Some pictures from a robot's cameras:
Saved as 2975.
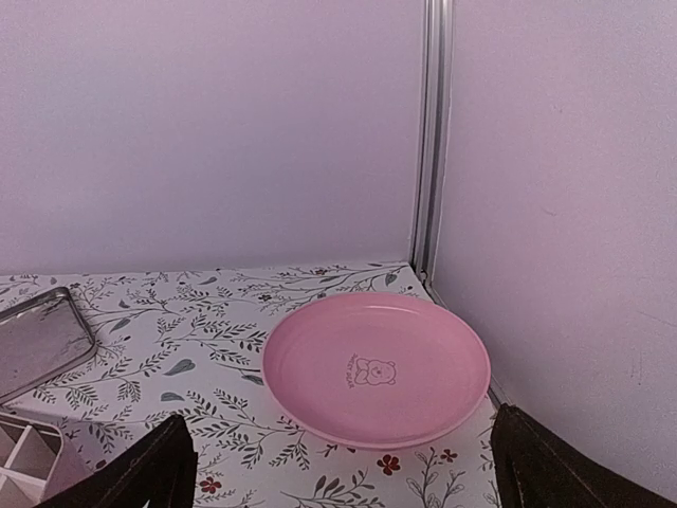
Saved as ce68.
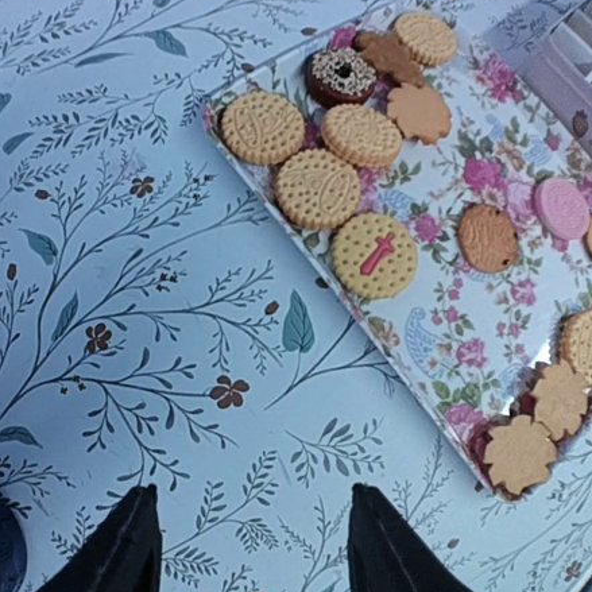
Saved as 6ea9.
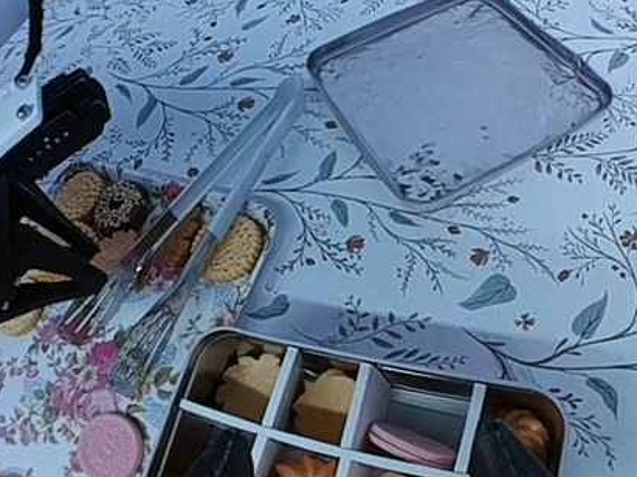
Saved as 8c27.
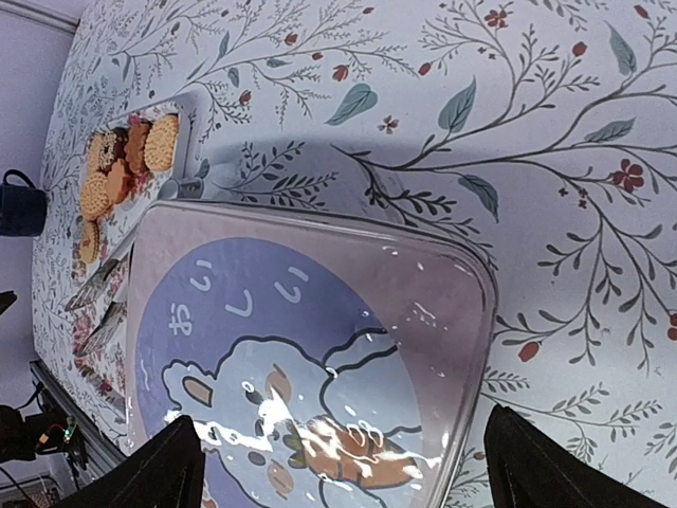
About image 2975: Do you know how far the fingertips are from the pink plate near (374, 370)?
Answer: It's 22.7 cm.
